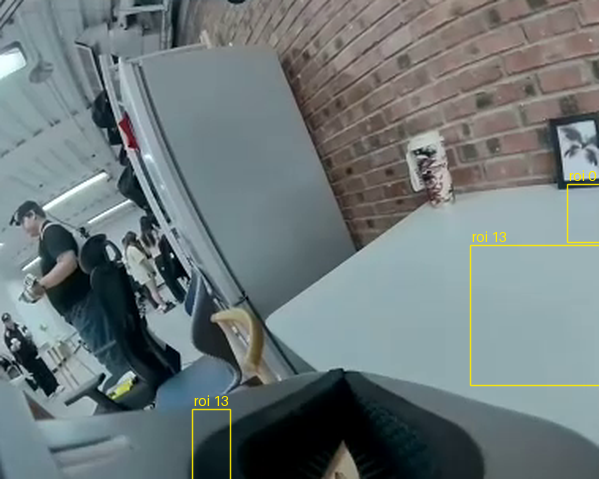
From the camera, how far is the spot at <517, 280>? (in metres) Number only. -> 0.204
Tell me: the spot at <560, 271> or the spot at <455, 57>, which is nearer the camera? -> spot at <560, 271>
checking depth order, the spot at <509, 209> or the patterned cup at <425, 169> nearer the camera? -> spot at <509, 209>
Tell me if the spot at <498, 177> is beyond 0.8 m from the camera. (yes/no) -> No
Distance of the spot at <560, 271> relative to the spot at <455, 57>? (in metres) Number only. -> 0.531
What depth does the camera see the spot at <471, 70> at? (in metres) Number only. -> 0.402
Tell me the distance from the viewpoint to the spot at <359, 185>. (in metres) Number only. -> 0.884
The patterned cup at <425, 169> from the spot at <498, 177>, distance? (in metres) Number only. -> 0.192
